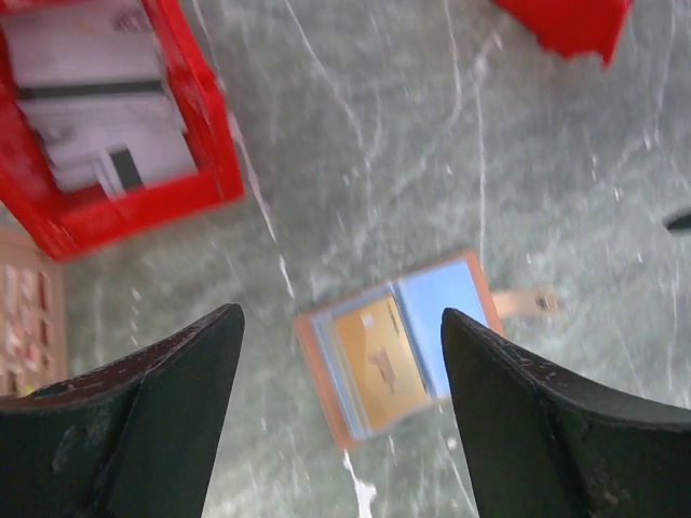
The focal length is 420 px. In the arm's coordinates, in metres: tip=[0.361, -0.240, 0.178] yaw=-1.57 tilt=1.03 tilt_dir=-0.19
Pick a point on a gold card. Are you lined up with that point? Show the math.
Gold card: pixel (370, 331)
Where the gripper would land if it went straight down: (280, 316)
Error right in the picture ~ 0.064 m
Error up in the picture ~ -0.011 m
Picture right, in the arm's axes = (cos(yaw), sin(yaw)) = (cos(-1.57), sin(-1.57)) = (0.001, -1.000)
Picture up, in the arm's axes = (-sin(yaw), cos(yaw)) = (1.000, 0.001)
Move = error right * picture right + error up * picture up = 0.064 * (0.001, -1.000) + (-0.011) * (1.000, 0.001) = (-0.011, -0.064) m
New position = tip + move = (0.361, -0.240) + (-0.011, -0.064) = (0.350, -0.304) m
Distance to move = sqrt((-0.011)**2 + (-0.064)**2) = 0.065 m
Lined up (within 0.02 m)? 0.065 >= 0.02, so no
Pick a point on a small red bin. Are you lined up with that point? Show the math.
Small red bin: pixel (76, 223)
Where the gripper would land if it went straight down: (280, 316)
Error right in the picture ~ -0.124 m
Error up in the picture ~ 0.051 m
Picture right, in the arm's axes = (cos(yaw), sin(yaw)) = (cos(-1.57), sin(-1.57)) = (0.001, -1.000)
Picture up, in the arm's axes = (-sin(yaw), cos(yaw)) = (1.000, 0.001)
Move = error right * picture right + error up * picture up = -0.124 * (0.001, -1.000) + 0.051 * (1.000, 0.001) = (0.051, 0.124) m
New position = tip + move = (0.361, -0.240) + (0.051, 0.124) = (0.412, -0.116) m
Distance to move = sqrt(0.051**2 + 0.124**2) = 0.134 m
Lined up (within 0.02 m)? 0.134 >= 0.02, so no
